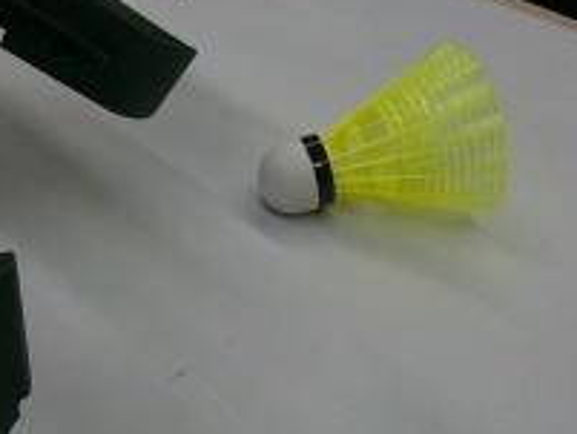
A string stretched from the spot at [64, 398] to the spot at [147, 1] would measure 272 mm.
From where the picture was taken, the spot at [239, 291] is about 197 mm away.
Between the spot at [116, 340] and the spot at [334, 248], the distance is 82 mm.
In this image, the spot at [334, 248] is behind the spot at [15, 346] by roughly 139 mm.
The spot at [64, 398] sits 159 mm from the camera.
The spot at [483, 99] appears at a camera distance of 206 mm.
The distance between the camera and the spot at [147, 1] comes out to 367 mm.
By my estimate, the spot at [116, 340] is 175 mm from the camera.
